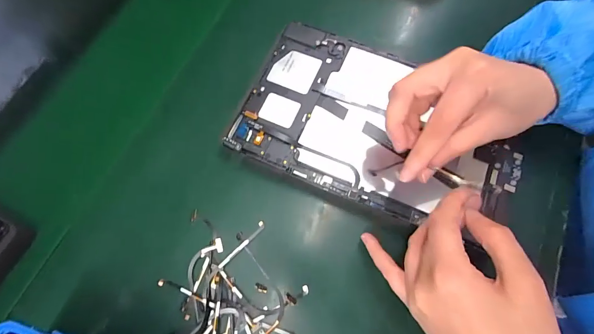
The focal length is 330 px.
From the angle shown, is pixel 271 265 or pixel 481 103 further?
pixel 271 265

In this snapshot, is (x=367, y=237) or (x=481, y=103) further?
(x=367, y=237)

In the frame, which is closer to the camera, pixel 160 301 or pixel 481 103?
pixel 481 103

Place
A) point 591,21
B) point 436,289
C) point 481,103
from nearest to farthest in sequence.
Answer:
1. point 436,289
2. point 481,103
3. point 591,21

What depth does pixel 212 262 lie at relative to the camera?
27.9 centimetres

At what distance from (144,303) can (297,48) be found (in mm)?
271

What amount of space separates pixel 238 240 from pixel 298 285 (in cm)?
6.4

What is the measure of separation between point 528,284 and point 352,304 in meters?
0.13

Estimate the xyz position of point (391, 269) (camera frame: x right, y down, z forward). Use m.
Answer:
(0.071, 0.077, 0.246)

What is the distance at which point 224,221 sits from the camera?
0.29 meters

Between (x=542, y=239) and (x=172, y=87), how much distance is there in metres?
0.40

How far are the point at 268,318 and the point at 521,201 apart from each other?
0.26 metres

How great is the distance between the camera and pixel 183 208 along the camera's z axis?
0.986ft

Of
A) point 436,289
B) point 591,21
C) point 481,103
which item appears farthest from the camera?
point 591,21

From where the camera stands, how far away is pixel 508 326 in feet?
0.58

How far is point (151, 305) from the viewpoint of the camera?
26.9cm

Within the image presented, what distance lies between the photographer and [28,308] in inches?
10.80

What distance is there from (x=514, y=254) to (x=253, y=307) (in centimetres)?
19.1

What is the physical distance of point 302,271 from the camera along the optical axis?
280 millimetres

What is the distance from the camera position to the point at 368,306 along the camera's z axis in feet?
0.88

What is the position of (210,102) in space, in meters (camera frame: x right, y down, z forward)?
(-0.093, -0.070, 0.352)

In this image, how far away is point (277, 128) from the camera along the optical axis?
0.968ft

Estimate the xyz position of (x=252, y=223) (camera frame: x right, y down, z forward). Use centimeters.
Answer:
(-3.9, 5.1, 29.3)
